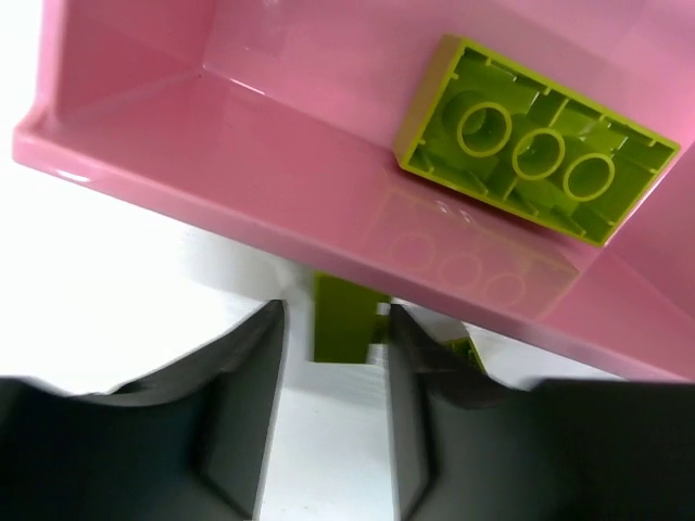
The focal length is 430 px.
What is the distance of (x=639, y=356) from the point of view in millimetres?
76

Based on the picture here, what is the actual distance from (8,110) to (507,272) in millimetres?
138

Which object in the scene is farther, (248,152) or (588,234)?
(588,234)

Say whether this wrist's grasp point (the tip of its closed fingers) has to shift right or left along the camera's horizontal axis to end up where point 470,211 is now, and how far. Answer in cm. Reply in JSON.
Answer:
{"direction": "right", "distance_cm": 3.6}

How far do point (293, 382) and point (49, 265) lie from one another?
97 mm

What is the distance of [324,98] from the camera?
0.118m

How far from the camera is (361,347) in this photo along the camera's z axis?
142 mm

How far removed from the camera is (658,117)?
0.124m

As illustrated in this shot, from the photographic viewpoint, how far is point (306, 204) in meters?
0.068

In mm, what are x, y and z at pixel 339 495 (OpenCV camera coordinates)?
(-4, 117, 214)

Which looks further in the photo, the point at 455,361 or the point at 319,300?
the point at 319,300

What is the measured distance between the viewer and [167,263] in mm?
144

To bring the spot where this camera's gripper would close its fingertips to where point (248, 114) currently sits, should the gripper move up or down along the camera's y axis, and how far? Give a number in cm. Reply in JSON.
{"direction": "up", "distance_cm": 5.1}

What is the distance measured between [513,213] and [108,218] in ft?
0.407

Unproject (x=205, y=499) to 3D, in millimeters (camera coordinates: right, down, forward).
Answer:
(-25, 42, 75)

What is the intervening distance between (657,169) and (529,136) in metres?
0.035

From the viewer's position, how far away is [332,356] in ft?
0.473

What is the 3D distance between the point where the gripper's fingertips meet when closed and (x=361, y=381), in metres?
0.042

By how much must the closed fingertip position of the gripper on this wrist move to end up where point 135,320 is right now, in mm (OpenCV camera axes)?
(-72, 4, 6)

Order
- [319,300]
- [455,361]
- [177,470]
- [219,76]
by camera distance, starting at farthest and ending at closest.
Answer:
[319,300] > [219,76] > [455,361] > [177,470]

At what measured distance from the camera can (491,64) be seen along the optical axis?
0.097m

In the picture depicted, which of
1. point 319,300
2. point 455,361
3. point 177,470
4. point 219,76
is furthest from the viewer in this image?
point 319,300

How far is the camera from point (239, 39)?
4.32 inches

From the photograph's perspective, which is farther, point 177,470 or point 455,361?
point 455,361

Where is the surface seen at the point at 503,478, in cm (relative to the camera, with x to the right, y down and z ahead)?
(1.4, 2.0, 3.9)

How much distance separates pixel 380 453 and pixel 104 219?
5.93 inches

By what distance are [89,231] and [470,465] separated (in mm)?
135
